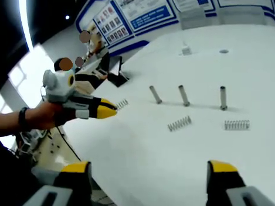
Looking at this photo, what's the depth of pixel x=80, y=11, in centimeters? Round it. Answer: 290
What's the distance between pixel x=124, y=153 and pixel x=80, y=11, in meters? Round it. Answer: 4.52
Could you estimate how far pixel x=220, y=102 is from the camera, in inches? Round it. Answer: 9
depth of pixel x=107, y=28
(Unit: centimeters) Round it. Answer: 295
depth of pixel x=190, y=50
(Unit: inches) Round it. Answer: 19
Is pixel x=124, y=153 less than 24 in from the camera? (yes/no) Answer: Yes
